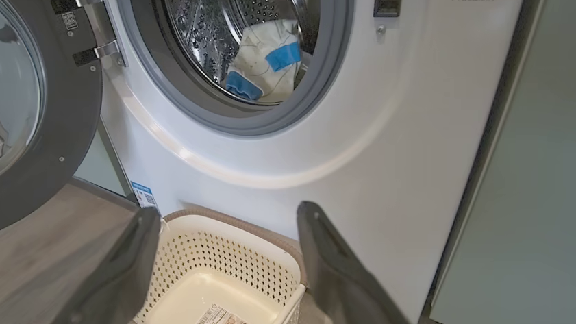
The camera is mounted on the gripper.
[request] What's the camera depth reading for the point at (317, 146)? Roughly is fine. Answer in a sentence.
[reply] The range from the camera to the point at (317, 146) is 16 inches.
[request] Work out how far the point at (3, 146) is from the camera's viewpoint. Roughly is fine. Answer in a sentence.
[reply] The camera sees the point at (3, 146) at a depth of 15 inches.
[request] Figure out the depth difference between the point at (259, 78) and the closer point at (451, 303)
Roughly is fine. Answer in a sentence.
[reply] Depth-wise, the point at (259, 78) exceeds the point at (451, 303) by 6 inches.
